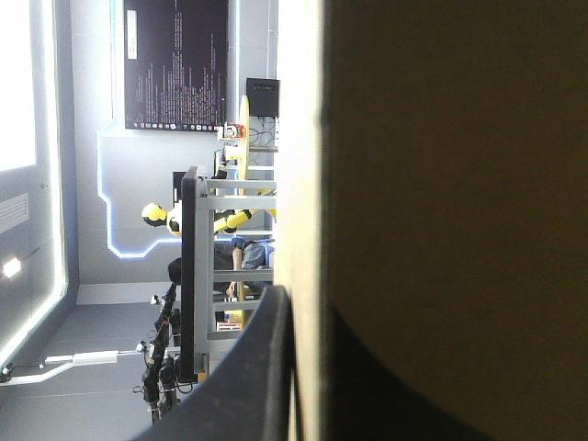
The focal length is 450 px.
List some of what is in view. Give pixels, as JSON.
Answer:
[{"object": "board", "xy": [459, 184]}]

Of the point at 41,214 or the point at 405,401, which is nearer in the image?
the point at 405,401

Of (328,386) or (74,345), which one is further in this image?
(74,345)

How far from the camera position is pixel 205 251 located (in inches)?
64.48

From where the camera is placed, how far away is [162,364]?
71.85 inches

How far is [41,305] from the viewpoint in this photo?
14.578 feet

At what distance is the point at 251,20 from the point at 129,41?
137.4 centimetres

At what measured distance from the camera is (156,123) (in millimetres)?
5157

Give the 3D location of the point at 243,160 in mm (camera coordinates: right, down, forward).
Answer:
(-321, -260, 3120)

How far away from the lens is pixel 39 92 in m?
4.590

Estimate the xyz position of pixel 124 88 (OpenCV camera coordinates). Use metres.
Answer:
(-1.836, -1.212, 5.061)

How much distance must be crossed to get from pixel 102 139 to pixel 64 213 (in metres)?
0.903

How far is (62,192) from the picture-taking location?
4.783 m

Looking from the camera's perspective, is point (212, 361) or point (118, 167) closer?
point (212, 361)

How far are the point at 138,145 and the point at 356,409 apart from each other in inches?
212.47

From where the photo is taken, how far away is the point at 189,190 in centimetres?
160.6

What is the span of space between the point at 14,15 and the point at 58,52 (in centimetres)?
60.8

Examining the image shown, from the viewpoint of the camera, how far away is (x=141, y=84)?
5.083 m
